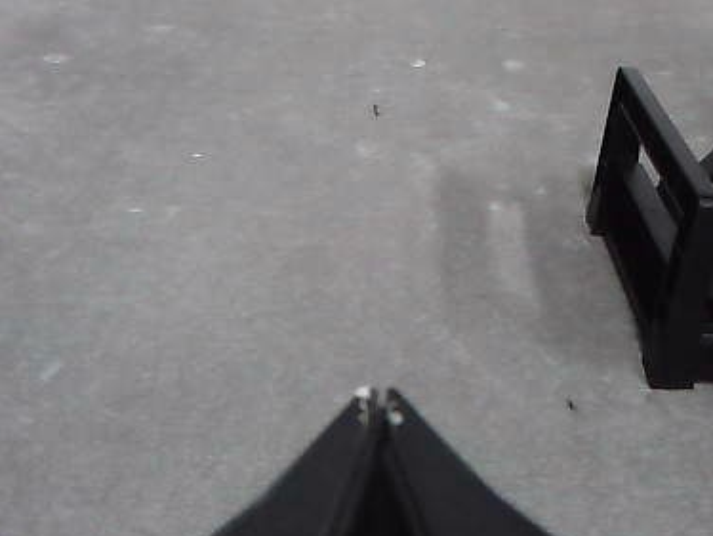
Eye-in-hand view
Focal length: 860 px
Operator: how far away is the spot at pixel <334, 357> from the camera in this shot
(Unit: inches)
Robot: 12.8 inches
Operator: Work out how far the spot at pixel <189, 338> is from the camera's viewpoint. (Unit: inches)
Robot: 13.1 inches
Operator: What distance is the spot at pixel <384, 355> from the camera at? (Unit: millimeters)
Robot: 326 millimeters
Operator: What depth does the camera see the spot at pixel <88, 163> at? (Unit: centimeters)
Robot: 44.9 centimeters
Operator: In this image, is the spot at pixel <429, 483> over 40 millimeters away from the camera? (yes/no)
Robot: yes
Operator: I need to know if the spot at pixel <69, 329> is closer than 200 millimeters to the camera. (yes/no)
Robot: no
